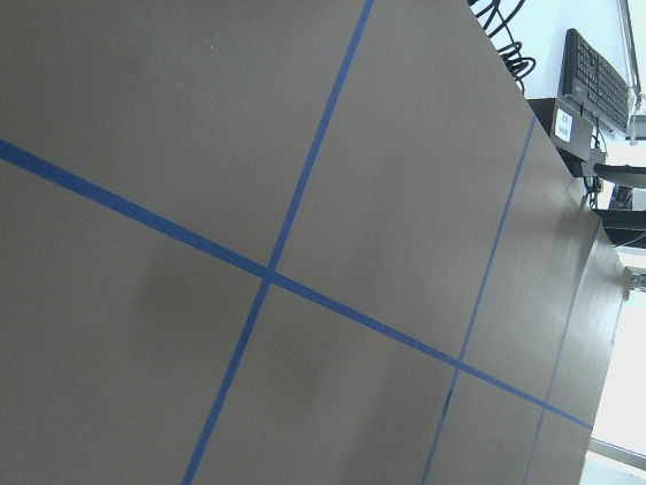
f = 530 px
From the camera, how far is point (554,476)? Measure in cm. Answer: 109.2 cm.
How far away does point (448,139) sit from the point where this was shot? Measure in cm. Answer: 64.1 cm.
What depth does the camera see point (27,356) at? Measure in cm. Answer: 32.6 cm.
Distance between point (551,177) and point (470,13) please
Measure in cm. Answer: 35.8 cm.
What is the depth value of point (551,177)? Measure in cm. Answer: 88.7 cm.
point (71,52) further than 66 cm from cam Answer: Nope.
